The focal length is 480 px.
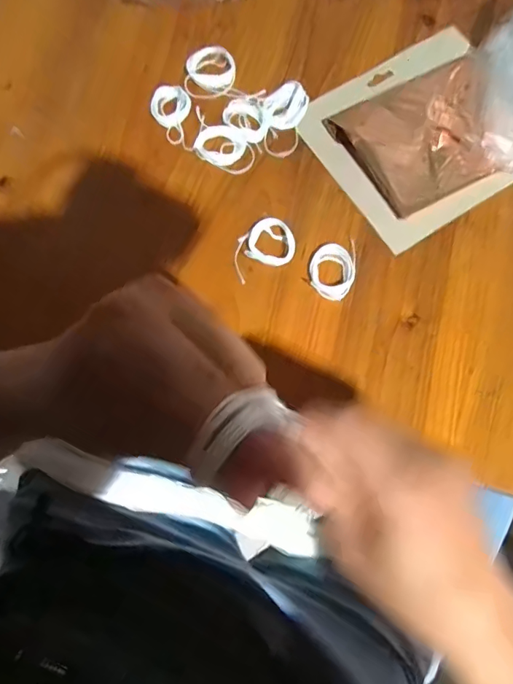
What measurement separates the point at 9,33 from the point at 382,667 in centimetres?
67.6

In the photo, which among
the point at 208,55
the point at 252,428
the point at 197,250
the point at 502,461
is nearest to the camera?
the point at 252,428

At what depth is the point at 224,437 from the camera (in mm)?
141

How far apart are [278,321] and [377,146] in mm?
176

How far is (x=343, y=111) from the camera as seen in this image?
424 mm

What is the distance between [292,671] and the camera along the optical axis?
1.208ft

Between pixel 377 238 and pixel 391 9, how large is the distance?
245 mm

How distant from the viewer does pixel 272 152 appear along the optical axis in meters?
0.417

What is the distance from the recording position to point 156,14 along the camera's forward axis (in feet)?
1.487

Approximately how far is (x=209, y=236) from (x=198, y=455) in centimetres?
28.2

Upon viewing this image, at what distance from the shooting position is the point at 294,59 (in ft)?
1.464

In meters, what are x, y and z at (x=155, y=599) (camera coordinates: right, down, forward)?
(-0.073, 0.188, 0.347)

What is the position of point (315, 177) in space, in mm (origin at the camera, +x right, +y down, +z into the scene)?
(52, -143, 413)

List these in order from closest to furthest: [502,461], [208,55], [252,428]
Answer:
1. [252,428]
2. [502,461]
3. [208,55]

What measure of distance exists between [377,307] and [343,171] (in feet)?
0.412

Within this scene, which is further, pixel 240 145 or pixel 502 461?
pixel 240 145

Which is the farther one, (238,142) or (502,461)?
(238,142)

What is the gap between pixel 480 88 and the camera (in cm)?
41.4

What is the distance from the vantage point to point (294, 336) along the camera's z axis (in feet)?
1.232

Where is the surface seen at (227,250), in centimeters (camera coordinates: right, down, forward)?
(-2.4, -7.5, 39.2)

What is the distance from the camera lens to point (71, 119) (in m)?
0.418

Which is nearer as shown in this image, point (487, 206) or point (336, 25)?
point (487, 206)

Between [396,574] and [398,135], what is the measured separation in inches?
13.84
